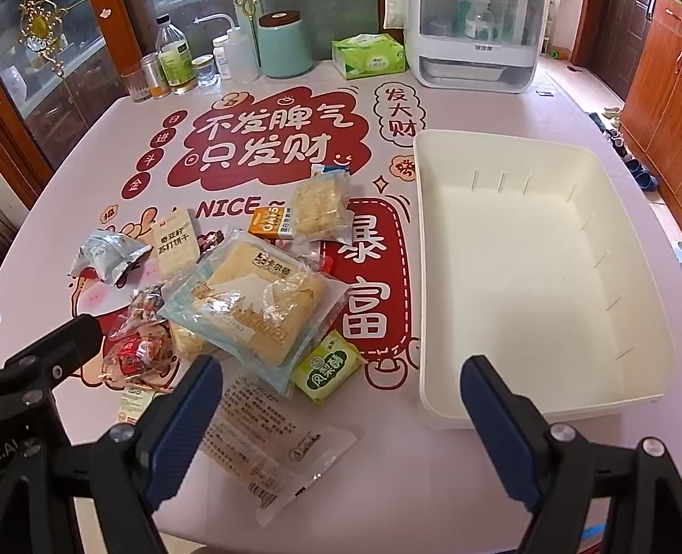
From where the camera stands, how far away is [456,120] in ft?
1.679

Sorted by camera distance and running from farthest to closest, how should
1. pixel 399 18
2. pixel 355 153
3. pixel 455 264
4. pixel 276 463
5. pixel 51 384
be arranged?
1. pixel 399 18
2. pixel 355 153
3. pixel 455 264
4. pixel 276 463
5. pixel 51 384

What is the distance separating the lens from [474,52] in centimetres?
48.2

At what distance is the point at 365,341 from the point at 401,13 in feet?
2.024

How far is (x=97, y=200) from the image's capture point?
0.485 metres

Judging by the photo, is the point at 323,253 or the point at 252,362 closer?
the point at 252,362

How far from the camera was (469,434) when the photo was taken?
0.270 m

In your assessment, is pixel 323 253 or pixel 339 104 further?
pixel 339 104

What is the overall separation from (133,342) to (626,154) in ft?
7.392

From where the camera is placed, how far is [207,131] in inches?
21.63

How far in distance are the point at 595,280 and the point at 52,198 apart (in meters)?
0.886

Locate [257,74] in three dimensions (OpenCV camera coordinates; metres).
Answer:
(-0.178, -0.426, 0.648)

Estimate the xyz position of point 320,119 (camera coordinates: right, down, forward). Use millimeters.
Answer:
(-33, -253, 533)

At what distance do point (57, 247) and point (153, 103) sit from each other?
0.412 metres

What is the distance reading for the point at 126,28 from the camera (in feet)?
1.849

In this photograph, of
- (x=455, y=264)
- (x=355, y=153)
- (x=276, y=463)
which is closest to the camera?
(x=276, y=463)

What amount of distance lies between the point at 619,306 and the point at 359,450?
0.296 meters

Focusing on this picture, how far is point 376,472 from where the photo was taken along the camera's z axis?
0.261 m

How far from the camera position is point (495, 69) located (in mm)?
524

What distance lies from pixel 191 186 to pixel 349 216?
0.800ft

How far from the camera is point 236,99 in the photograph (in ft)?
1.989

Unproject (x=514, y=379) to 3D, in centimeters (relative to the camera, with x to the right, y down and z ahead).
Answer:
(15.8, 9.5, 28.9)

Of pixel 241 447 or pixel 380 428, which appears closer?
pixel 241 447
